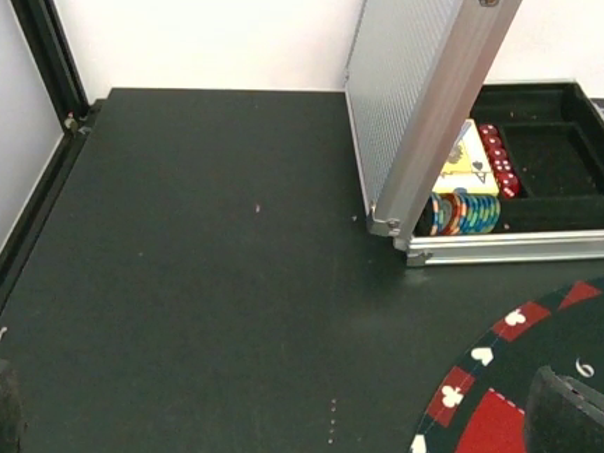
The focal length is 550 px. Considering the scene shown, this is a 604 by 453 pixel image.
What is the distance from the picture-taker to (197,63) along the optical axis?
0.587 meters

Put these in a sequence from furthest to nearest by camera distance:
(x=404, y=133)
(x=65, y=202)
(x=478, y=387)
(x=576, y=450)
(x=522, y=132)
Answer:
(x=522, y=132)
(x=65, y=202)
(x=478, y=387)
(x=404, y=133)
(x=576, y=450)

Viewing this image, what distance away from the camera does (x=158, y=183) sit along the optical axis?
0.509 m

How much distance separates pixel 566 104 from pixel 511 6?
0.318 m

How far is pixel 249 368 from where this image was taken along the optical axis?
1.262ft

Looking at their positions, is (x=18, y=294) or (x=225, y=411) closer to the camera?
(x=225, y=411)

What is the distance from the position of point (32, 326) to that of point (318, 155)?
29.3 centimetres

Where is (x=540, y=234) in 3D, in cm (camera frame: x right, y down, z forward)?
(18.2, 0.6, 42.8)

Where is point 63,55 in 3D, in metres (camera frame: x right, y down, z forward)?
(-0.256, -0.184, 0.569)

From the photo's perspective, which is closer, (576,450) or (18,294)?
(576,450)

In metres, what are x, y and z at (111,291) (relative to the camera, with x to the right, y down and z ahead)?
(-0.151, 0.051, 0.428)

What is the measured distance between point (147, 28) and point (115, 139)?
0.120m

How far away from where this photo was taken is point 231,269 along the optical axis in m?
0.443

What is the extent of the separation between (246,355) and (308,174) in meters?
0.194

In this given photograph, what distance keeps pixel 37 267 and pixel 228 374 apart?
0.626 ft

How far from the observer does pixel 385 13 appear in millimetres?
415

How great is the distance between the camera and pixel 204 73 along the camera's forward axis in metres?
0.597

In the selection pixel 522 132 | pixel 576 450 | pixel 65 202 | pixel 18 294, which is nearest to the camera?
pixel 576 450

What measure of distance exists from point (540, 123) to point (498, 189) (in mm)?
109

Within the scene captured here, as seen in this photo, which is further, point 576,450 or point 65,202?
point 65,202

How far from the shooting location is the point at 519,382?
0.379m

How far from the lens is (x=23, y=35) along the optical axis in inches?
21.03

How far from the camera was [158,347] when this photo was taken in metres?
0.395
